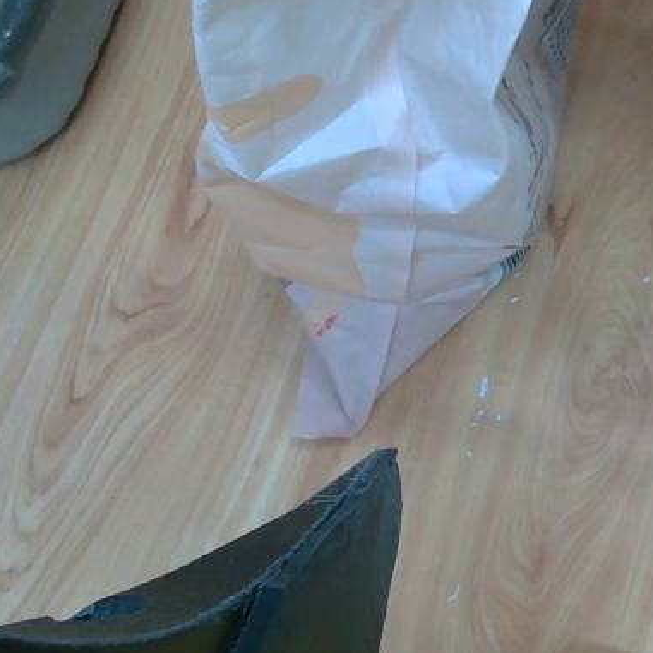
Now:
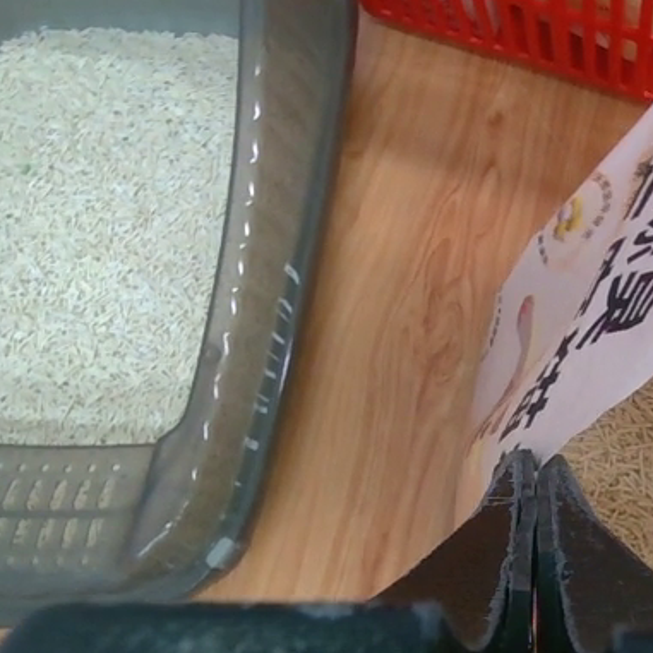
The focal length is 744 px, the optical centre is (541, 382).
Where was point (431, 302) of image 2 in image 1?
out of view
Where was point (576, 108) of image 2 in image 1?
out of view
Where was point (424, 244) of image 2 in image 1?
out of view
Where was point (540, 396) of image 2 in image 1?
out of view
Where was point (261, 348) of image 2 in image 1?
out of view
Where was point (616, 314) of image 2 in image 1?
out of view
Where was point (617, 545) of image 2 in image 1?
on the gripper
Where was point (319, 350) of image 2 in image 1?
out of view
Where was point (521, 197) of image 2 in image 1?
out of view
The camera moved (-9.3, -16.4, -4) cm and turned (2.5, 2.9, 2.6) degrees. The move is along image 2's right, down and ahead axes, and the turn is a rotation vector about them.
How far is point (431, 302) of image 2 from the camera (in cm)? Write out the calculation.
Match in image 1: out of view, so can't triangulate
Estimated depth: about 39.9 cm
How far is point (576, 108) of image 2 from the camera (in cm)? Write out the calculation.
Match in image 1: out of view, so can't triangulate
Estimated depth: about 42.9 cm
